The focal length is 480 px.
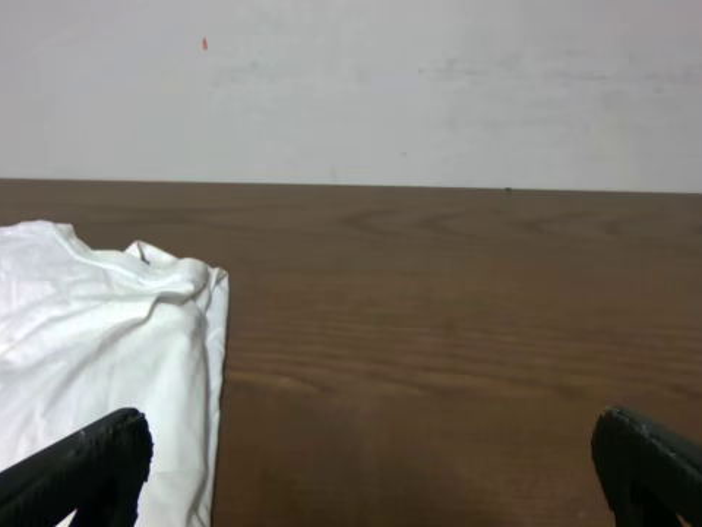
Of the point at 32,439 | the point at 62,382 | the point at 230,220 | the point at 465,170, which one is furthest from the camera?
the point at 465,170

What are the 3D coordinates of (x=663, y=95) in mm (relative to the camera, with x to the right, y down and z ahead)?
(364, -195, 531)

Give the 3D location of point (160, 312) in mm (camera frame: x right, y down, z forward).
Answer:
(-128, 33, 327)

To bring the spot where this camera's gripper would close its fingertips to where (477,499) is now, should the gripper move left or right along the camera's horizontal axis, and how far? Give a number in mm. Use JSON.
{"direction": "right", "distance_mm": 64}

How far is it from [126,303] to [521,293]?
1.023 ft

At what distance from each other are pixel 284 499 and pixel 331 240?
28.1 centimetres

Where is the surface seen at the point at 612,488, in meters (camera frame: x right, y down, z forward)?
(0.050, 0.043, 0.087)

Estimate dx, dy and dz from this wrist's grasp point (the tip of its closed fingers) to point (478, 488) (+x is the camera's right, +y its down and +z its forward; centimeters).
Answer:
(6.7, 9.0, 16.2)

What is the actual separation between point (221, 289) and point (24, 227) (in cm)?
14.7

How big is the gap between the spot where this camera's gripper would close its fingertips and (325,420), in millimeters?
214

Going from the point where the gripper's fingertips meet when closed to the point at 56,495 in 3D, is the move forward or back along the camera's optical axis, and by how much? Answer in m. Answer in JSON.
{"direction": "back", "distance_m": 0.025}

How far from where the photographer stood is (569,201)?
575 mm

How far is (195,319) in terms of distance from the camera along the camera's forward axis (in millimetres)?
340

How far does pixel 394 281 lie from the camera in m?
0.43

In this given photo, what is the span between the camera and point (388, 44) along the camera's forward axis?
526 mm

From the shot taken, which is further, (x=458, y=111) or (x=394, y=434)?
(x=458, y=111)

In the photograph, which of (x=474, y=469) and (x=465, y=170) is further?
(x=465, y=170)

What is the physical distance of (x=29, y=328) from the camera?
300 millimetres

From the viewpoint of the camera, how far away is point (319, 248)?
0.48m

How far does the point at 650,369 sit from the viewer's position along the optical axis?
330 mm

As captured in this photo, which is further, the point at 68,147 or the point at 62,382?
the point at 68,147

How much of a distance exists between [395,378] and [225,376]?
0.12 m

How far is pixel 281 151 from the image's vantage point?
599 mm

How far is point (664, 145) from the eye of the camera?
56.2 centimetres

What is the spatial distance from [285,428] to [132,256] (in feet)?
0.61

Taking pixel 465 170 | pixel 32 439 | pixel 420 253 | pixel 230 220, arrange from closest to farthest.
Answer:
pixel 32 439 < pixel 420 253 < pixel 230 220 < pixel 465 170
